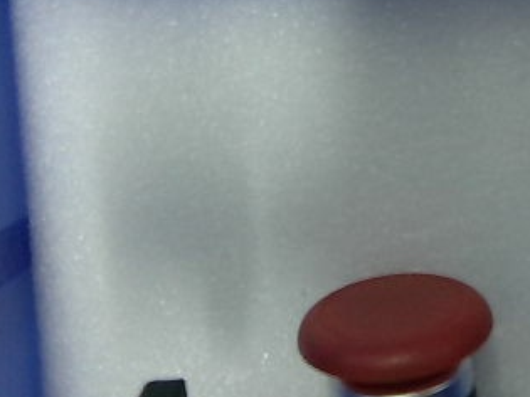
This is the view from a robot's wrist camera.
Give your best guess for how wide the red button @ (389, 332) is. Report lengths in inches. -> 1.4 inches
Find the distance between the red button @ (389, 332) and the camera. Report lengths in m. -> 0.144 metres
